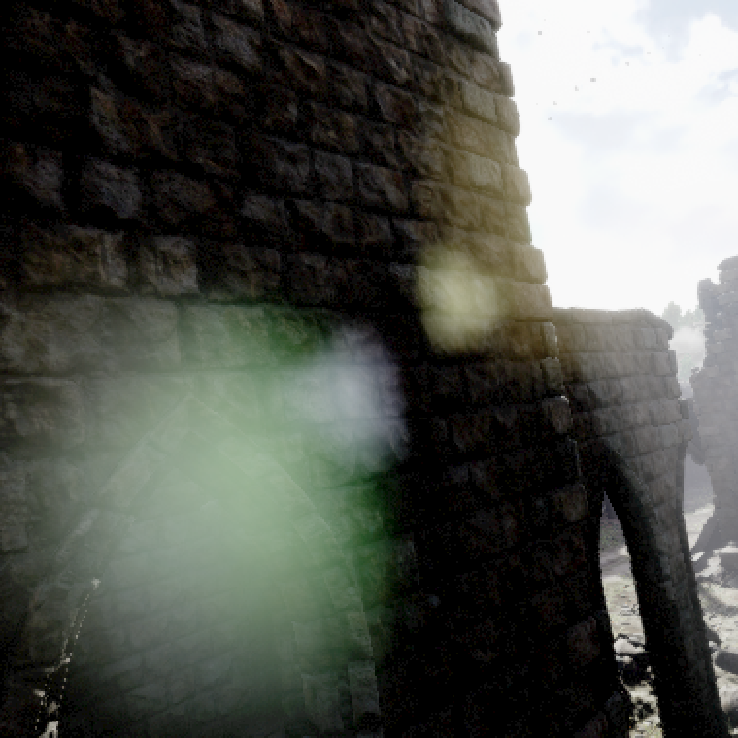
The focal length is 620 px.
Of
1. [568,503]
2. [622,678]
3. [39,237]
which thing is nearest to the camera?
[39,237]

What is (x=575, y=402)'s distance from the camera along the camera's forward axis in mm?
8570

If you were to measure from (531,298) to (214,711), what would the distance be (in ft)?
24.1

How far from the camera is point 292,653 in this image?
8721mm

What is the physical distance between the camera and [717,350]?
2165cm

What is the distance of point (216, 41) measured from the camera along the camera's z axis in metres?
4.21

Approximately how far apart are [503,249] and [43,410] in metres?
4.35

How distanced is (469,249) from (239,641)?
7.03 meters

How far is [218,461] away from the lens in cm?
376

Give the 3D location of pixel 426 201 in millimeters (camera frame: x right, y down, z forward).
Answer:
(516, -1487, 5396)

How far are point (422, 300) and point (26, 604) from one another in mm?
3271

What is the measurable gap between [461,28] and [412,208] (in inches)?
91.3

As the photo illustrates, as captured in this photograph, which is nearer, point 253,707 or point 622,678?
point 253,707

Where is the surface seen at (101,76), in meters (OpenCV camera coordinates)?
(-1.54, -1.70, 3.65)

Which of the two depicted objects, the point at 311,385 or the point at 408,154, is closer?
the point at 311,385

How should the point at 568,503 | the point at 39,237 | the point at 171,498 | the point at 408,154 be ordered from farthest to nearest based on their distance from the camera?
the point at 171,498 → the point at 568,503 → the point at 408,154 → the point at 39,237

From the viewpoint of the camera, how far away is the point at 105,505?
3.25m

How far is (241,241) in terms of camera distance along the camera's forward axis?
4.08 meters

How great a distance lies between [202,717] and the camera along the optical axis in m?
9.04

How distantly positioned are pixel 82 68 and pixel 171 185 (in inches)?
30.3

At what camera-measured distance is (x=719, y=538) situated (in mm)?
22497

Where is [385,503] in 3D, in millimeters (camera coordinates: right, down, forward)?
(131, 961, 4507)

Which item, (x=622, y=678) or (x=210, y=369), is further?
(x=622, y=678)
